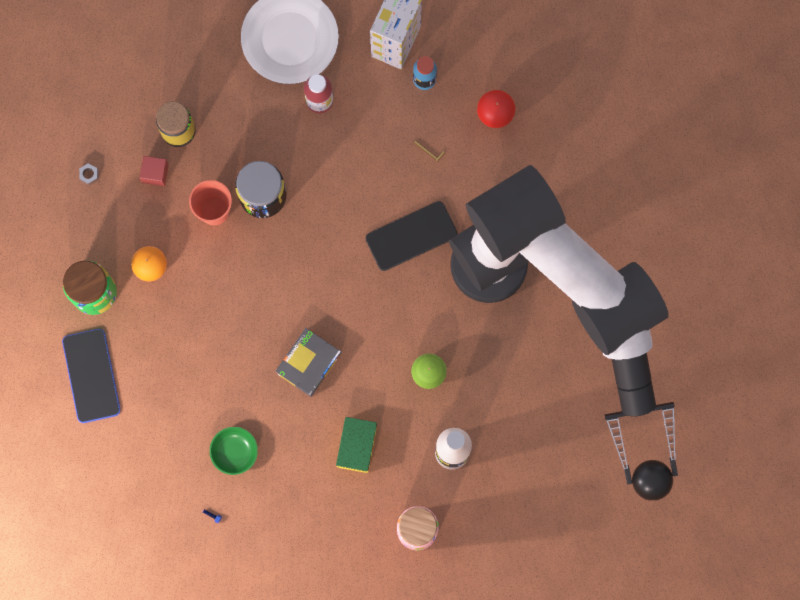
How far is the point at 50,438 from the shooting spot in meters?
3.563

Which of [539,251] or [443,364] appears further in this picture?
[443,364]

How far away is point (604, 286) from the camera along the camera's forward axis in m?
3.101

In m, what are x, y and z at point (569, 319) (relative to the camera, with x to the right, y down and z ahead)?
(0.303, 0.035, 3.599)

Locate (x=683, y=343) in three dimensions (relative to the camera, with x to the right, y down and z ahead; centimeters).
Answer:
(50.6, 7.8, 359.2)

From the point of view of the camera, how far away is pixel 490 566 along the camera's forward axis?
352.7 cm

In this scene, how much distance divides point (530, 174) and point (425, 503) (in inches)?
30.51

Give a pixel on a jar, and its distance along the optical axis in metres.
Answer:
(417,528), 3.412 metres

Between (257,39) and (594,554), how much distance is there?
1110 millimetres

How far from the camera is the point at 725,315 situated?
3.600 metres

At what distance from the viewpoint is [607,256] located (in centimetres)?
361.7

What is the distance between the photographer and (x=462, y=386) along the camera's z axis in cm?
357.9

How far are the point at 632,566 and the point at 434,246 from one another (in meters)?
0.666

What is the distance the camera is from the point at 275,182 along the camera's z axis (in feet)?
11.584

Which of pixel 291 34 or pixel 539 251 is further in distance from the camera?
pixel 291 34

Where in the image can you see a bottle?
[453,448]

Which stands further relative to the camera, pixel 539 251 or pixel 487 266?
pixel 487 266

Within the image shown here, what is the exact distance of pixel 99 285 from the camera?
3491 millimetres

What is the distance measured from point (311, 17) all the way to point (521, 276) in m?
0.617
